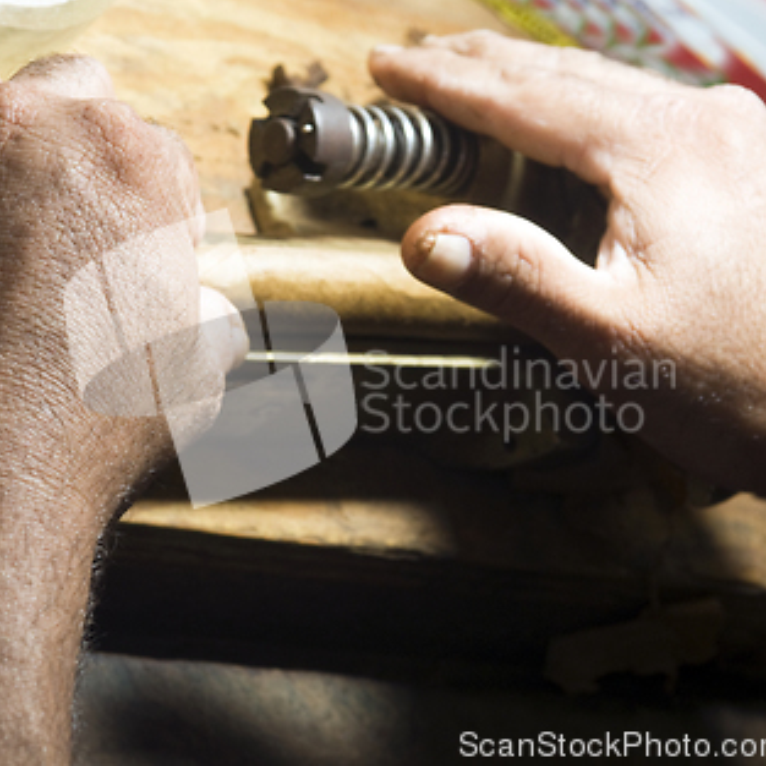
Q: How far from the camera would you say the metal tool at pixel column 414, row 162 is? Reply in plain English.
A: The scene depth at the metal tool at pixel column 414, row 162 is 34.6 centimetres.
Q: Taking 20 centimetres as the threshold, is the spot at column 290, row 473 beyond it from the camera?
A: yep
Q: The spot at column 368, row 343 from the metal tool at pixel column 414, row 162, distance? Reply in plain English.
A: The spot at column 368, row 343 and the metal tool at pixel column 414, row 162 are 5.4 centimetres apart.
